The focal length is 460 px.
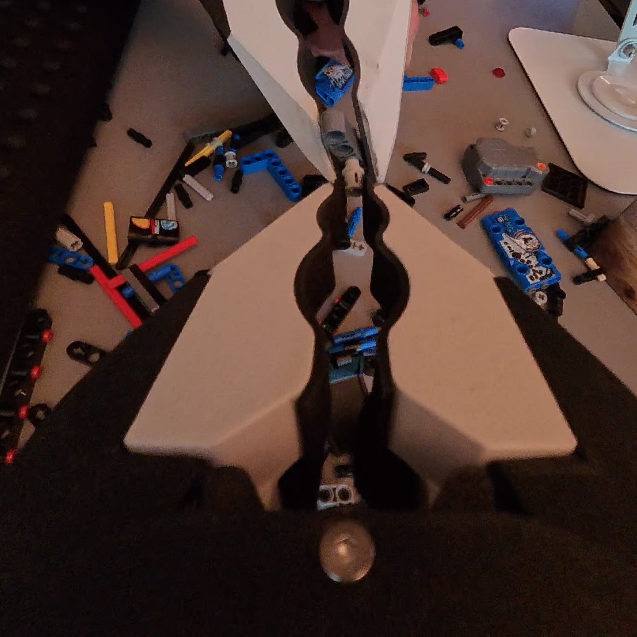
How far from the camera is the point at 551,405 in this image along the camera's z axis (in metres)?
0.071

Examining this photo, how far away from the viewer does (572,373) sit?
74 mm

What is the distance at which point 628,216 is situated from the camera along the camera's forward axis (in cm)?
25.2

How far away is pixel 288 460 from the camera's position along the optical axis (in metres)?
0.081

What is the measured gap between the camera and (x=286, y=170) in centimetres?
27.8

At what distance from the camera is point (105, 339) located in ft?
0.741

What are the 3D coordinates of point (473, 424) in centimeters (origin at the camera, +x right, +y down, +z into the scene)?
(2.3, 1.4, 6.9)

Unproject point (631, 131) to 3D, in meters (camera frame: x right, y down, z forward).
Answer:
(0.275, -0.164, 0.362)

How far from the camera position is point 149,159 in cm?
27.5

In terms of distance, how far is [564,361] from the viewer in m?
0.076

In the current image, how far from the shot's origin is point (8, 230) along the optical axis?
0.217 m

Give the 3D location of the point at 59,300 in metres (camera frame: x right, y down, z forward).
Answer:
(-0.120, -0.012, 0.230)
